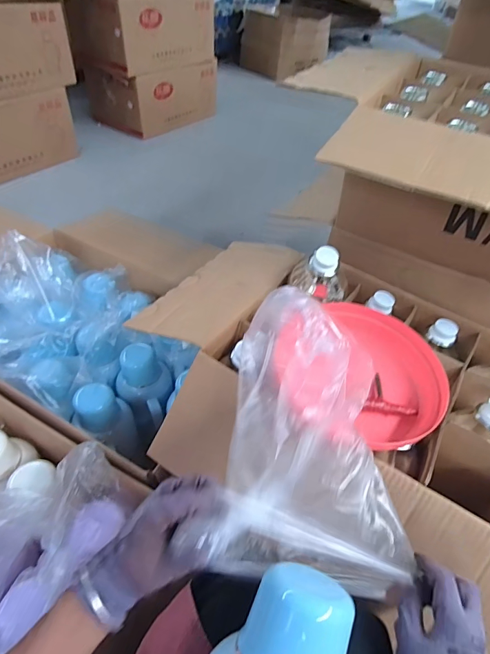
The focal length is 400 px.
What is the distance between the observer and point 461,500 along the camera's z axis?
0.577 m

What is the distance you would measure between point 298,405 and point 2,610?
0.507 m

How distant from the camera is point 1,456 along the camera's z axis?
0.731m

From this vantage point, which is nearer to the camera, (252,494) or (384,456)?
(252,494)

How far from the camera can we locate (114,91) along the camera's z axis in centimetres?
216.9

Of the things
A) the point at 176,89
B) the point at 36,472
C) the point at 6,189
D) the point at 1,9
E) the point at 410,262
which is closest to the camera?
the point at 36,472

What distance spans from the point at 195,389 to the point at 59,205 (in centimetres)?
195.6

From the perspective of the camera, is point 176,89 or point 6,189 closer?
point 6,189

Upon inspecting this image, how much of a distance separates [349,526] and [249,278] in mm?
498

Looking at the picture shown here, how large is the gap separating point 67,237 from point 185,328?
2.241 feet

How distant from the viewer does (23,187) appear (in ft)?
6.408

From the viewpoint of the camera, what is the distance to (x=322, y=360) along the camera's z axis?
0.450 m

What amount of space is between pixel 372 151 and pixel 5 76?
173.6 cm

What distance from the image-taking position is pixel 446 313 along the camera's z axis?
71.1 centimetres

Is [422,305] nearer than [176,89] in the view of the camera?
Yes

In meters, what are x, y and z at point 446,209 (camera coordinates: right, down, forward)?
(0.386, -0.223, 0.759)

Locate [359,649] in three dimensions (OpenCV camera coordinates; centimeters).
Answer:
(11.0, 31.0, 35.8)

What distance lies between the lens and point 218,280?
0.762 m

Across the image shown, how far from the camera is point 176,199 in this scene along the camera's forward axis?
274.3cm

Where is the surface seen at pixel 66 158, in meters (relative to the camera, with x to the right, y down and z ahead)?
(-0.892, -0.843, 2.101)

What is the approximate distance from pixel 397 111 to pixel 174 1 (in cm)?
190.7

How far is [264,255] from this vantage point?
0.823 metres

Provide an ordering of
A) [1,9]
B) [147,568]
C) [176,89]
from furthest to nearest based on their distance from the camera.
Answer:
[176,89] → [1,9] → [147,568]
